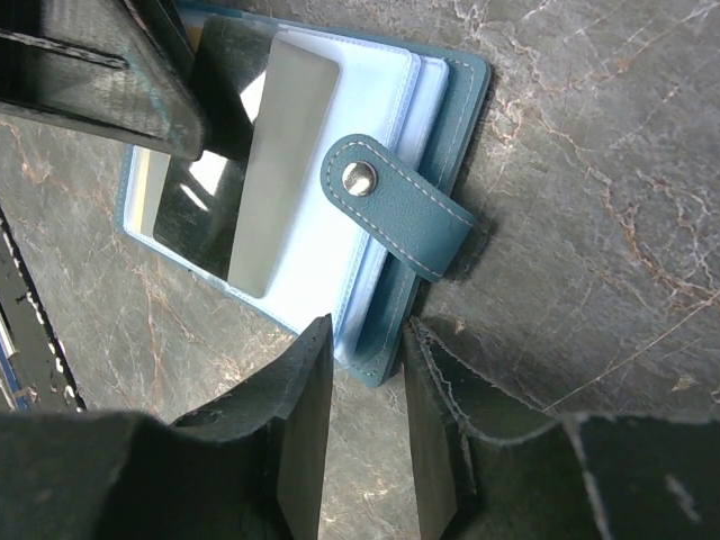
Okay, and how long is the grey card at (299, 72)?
8.4 cm
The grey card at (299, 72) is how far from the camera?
15.4 cm
